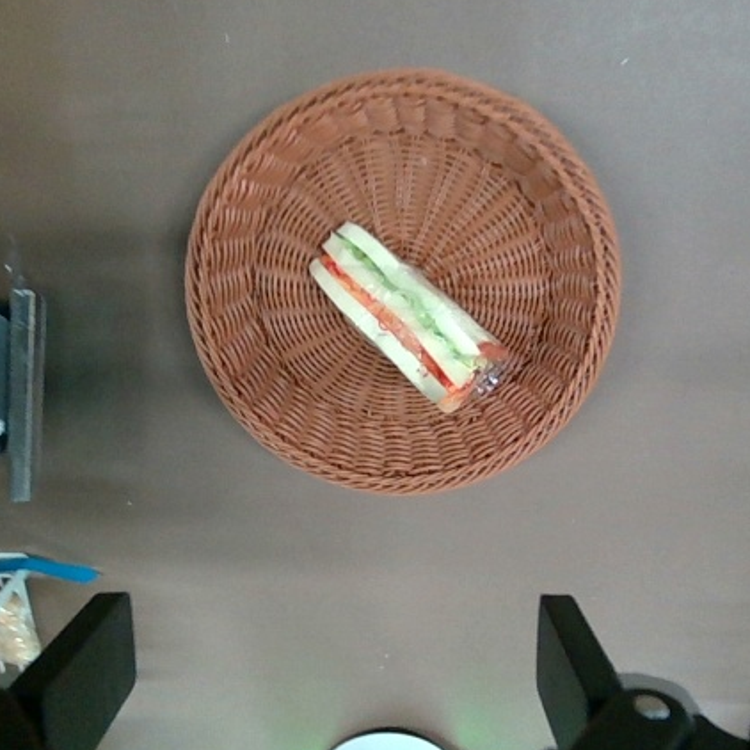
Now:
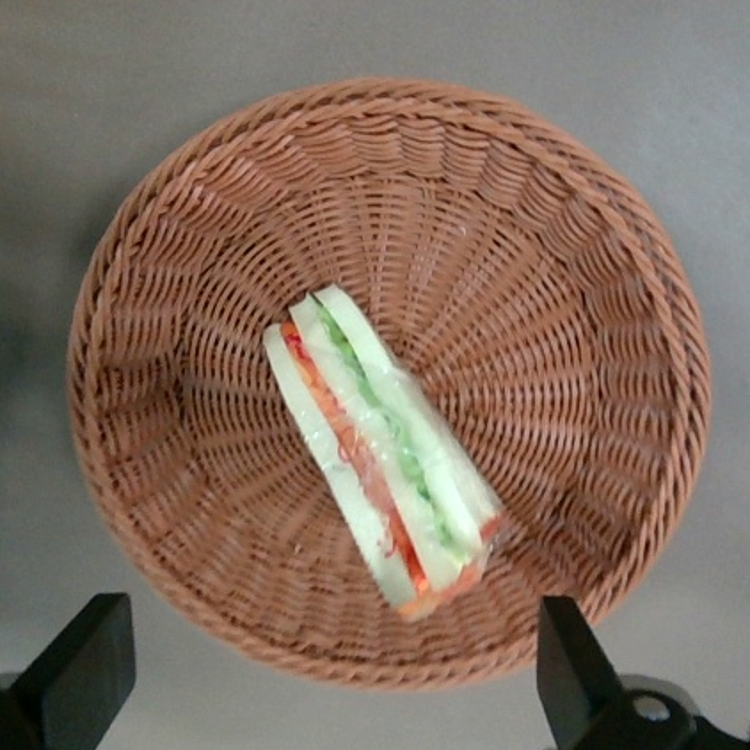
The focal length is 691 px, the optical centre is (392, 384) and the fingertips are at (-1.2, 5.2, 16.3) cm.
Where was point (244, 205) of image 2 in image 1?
[274, 184]
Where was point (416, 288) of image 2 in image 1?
[403, 209]
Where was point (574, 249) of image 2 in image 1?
[502, 154]
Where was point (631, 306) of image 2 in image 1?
[548, 182]
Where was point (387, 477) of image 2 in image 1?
[413, 330]
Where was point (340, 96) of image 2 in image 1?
[320, 97]
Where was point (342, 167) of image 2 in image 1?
[332, 141]
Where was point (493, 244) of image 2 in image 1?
[446, 165]
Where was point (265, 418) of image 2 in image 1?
[324, 327]
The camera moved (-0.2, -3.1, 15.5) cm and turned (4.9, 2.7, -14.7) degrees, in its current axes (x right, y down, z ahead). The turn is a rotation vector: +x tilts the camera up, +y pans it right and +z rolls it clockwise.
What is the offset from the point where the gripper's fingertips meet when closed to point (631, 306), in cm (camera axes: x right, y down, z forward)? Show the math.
Match in image 1: (548, 182)
Lens distortion: small
Corrected for the turn = (548, 182) rotated by (-4.9, -2.7, 14.7) degrees = (549, 286)
Disparity in x = 549 - 631 = -82 px
Pixels from centre = 549 - 392 = 157 px
Depth = (focal length × move right - pixels from centre × move ahead) / disparity = (691 × (-0.2) - 157 × 15.5) / (-82) = (-138.2 - 2433.5) / (-82) = -2571.7 / (-82) = 31.4 cm
Right of the camera = (x - centre x) × depth / focal length = (631 - 392) × 31.4 / 691 = 10.9 cm
Down from the camera = (y - centre y) × depth / focal length = (306 - 384) × 31.4 / 691 = -3.5 cm
Offset = (right, down, depth) - fingertips = (10.9, -3.5, 31.4) - (-1.2, 5.2, 16.3) = (12.1, -8.7, 15.1) cm
Is that point where the fingertips would close? no
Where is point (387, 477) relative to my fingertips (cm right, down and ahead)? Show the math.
Match in image 1: (413, 330)
Lens distortion: small
Corrected for the turn = (413, 330) rotated by (-4.9, -2.7, 14.7) degrees = (386, 392)
Disparity in y = 392 - 477 = -85 px
Pixels from centre = 392 - 384 = 8 px
Depth = (focal length × move down - pixels from centre × move ahead) / disparity = (691 × (-3.1) - 8 × 15.5) / (-85) = (-2142.1 - 124) / (-85) = -2266.1 / (-85) = 26.7 cm
Right of the camera = (x - centre x) × depth / focal length = (387 - 392) × 26.7 / 691 = -0.2 cm
Down from the camera = (y - centre y) × depth / focal length = (477 - 384) × 26.7 / 691 = 3.6 cm
Offset = (right, down, depth) - fingertips = (-0.2, 3.6, 26.7) - (-1.2, 5.2, 16.3) = (1.0, -1.6, 10.4) cm
Is that point where the fingertips would close? no
